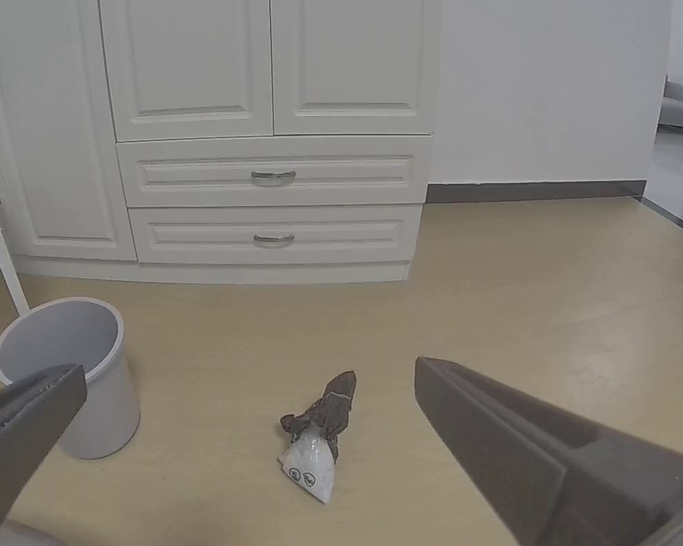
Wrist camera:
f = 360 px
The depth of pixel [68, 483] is 49 centimeters.
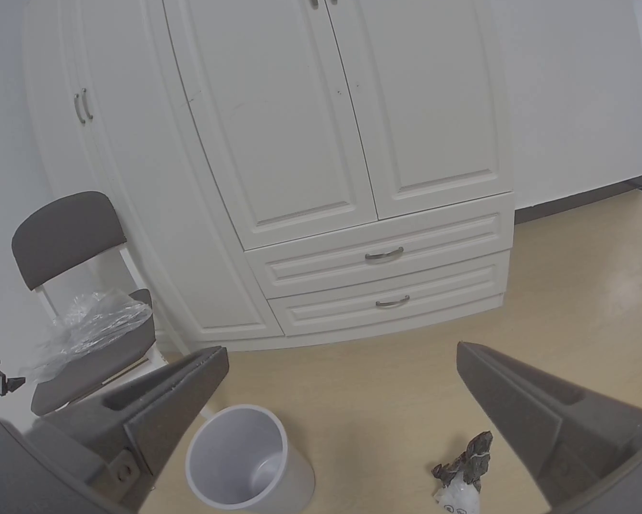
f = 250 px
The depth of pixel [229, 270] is 77 centimeters.
